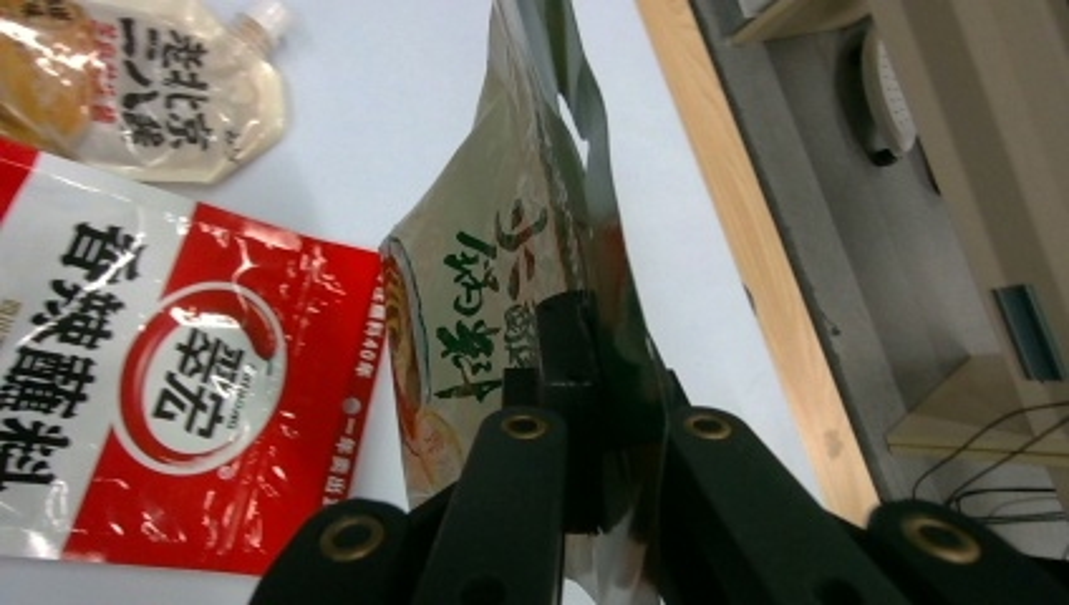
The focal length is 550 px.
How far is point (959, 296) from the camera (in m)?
1.76
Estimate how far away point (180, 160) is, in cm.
25.5
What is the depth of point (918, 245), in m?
1.71
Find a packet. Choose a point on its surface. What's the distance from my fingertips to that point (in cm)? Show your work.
Where the fingertips would meet: pixel (577, 334), depth ≈ 11.2 cm
Packet: pixel (195, 321), depth ≈ 24.7 cm
Ahead = object depth − fingertip depth = 24.7 − 11.2 = 13.5 cm
Right of the fingertips ≈ -16.2 cm
Down from the fingertips ≈ 0.2 cm
Total distance = √(ahead² + right² + down²) = √(13.5² + (-16.2)² + 0.2²) = 21.1 cm
